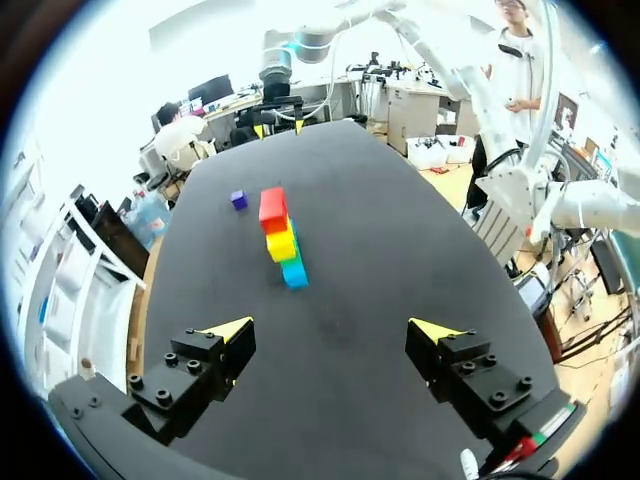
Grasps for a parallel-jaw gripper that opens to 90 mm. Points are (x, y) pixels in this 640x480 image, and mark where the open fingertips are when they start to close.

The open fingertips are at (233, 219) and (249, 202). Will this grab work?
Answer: No

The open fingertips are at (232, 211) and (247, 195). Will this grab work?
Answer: Yes

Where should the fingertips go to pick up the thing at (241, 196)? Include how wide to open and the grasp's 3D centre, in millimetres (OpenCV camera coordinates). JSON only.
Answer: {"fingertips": [[231, 206], [250, 199]], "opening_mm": 52, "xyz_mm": [-209, -100, 461]}

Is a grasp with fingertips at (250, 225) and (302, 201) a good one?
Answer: Yes

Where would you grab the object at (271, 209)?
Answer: [[259, 229], [296, 220]]

